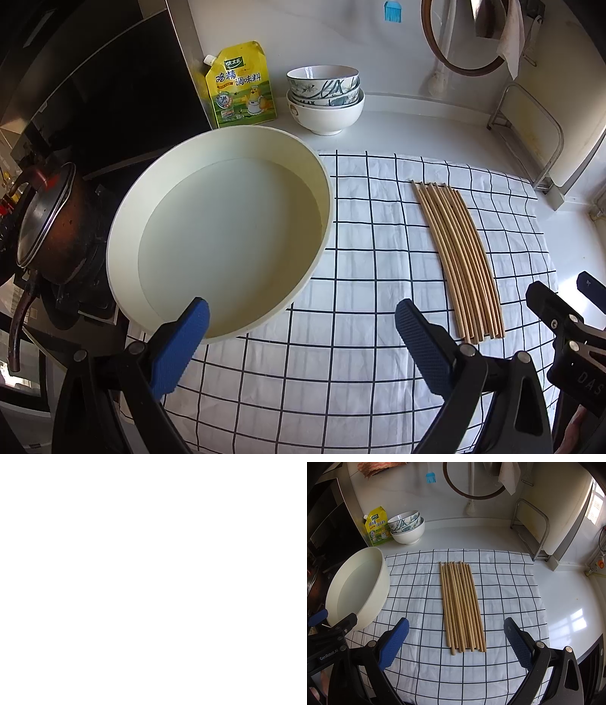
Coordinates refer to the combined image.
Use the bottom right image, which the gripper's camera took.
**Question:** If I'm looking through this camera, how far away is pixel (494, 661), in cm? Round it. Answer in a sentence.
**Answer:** Seen from the camera, pixel (494, 661) lies at a depth of 20 cm.

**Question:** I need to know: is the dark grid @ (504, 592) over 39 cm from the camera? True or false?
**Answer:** false

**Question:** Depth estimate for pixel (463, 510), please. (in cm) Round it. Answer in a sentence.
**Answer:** Pixel (463, 510) appears at a camera distance of 42 cm.

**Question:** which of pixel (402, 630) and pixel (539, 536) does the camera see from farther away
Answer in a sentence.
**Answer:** Of pixel (402, 630) and pixel (539, 536), the camera is farther from pixel (539, 536).

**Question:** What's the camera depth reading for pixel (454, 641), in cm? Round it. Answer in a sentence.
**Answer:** The depth at pixel (454, 641) is 23 cm.

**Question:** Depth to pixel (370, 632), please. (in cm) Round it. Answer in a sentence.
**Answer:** Pixel (370, 632) has a depth from the camera of 24 cm.

